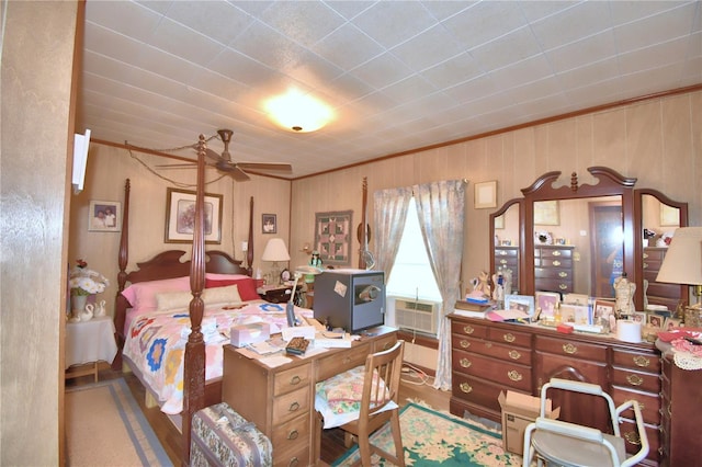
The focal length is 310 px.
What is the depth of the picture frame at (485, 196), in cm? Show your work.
Opposite edges: (485, 181), (485, 208)
True size ≈ 28.4 cm
Size in pixels = 208 - 181 = 27 px
Distance from the camera = focal length × true size / size in pixels = 310 × 28.4 / 27 = 326.1 cm
